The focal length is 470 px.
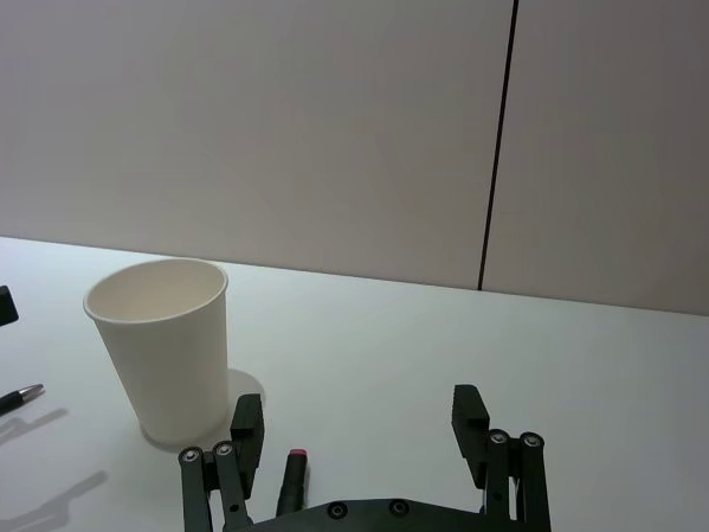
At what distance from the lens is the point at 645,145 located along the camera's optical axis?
40.8 centimetres

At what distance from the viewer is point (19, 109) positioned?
54.8 cm

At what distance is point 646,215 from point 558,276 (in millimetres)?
99

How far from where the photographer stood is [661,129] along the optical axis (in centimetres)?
39.8

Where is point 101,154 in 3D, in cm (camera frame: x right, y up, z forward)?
(-30.6, 13.4, 55.3)

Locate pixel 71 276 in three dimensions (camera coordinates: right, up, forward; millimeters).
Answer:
(-342, -13, 553)

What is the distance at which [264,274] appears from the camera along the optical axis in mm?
557

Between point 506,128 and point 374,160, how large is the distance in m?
0.129

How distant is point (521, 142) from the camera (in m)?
0.434

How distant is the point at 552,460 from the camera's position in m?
0.334

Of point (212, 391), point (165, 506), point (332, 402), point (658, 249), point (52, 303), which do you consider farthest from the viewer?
point (52, 303)

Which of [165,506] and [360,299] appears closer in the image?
[165,506]

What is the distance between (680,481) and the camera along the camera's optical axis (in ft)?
1.045

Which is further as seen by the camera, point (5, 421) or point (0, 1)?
point (0, 1)

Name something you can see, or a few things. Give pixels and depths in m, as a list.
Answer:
- cup [166, 344]: 0.276 m

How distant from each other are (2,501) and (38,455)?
0.115ft

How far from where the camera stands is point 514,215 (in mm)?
470

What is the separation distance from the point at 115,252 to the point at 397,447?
46.6 cm
